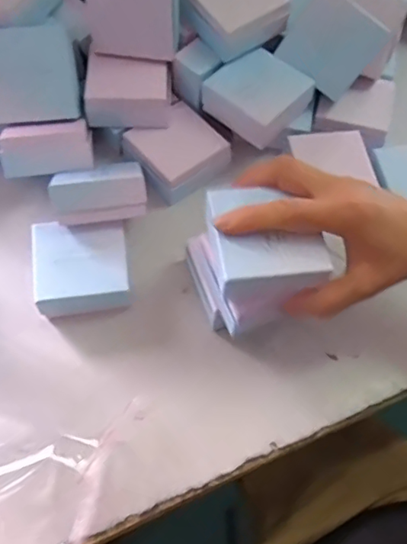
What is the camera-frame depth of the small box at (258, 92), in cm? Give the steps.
Edge pixels: (219, 68), (293, 121)
True size across the line of sight ≈ 8.5 cm
Size in the image = √((293 − 219)² + (121 − 68)²) = 91 px
Focal length ≈ 560 px
Depth = focal length × true size / size in the image = 560 × 8.5 / 91 = 52.3 cm
